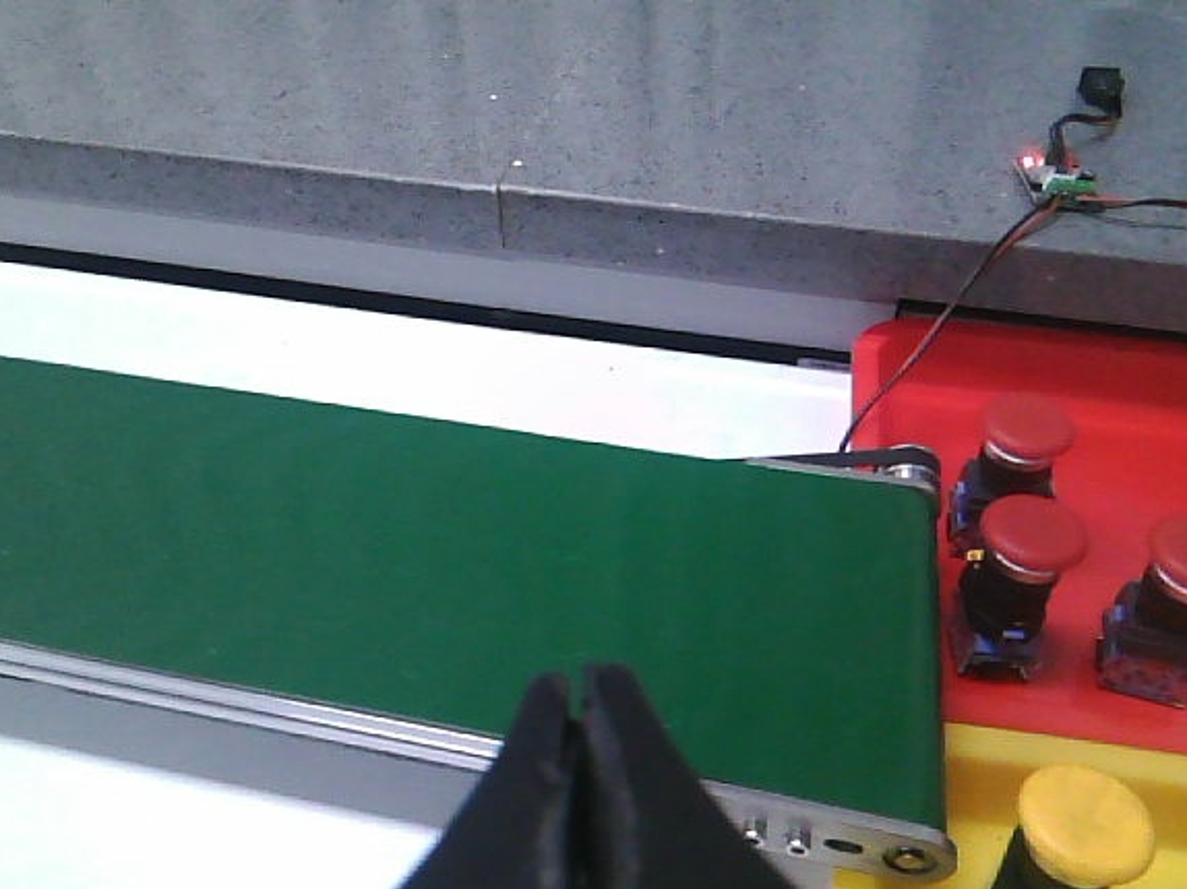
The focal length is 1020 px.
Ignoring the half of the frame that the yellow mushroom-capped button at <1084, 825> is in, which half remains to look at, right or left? left
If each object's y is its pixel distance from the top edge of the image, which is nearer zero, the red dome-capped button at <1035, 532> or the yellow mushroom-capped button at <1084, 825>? the red dome-capped button
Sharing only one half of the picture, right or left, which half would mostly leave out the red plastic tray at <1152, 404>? left
